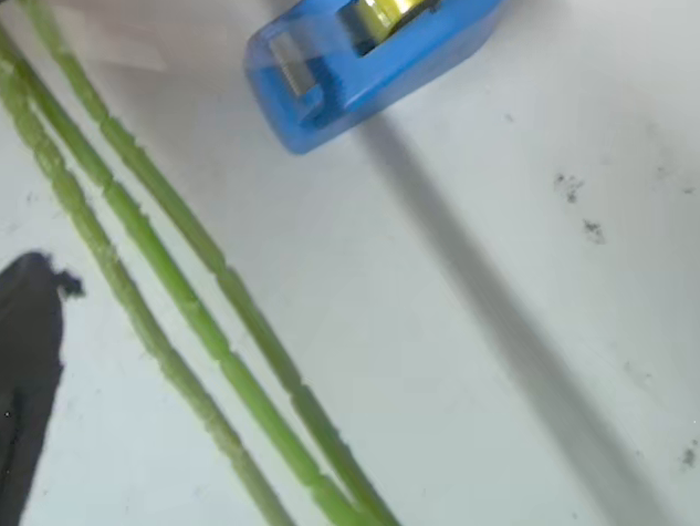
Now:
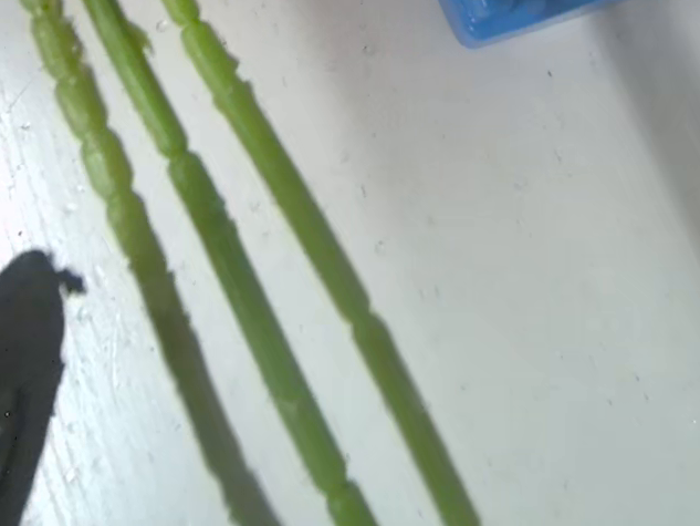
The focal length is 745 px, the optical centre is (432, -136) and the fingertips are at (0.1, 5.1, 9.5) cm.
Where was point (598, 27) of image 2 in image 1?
[390, 118]
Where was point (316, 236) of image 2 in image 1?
[221, 268]
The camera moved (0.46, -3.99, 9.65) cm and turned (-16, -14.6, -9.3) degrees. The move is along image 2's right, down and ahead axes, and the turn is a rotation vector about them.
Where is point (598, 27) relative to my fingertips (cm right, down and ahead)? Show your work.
Match in image 1: (390, 118)
Lens distortion: small, but non-square pixels can throw off triangulation
Depth ≈ 26.3 cm
Right of the camera ≈ 5.9 cm
Down from the camera ≈ 5.4 cm
Offset = (right, down, depth) - fingertips = (5.9, 5.4, 26.3) - (0.1, 5.1, 9.5) = (5.8, 0.3, 16.8) cm
Would closing now pinch that exact spot? no
